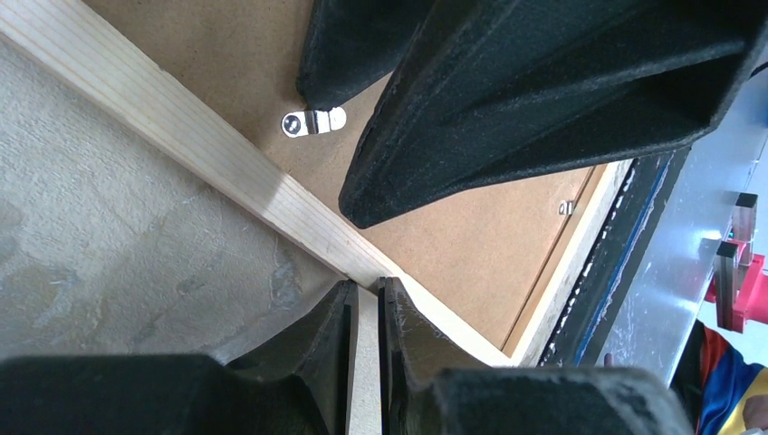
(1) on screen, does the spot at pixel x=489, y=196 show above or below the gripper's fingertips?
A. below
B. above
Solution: B
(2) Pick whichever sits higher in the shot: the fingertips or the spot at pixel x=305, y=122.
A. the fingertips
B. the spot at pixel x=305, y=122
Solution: B
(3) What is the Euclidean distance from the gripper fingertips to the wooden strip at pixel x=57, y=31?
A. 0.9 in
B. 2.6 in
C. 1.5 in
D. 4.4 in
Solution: D
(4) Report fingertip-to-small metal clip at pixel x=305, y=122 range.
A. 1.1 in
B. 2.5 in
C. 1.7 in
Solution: B
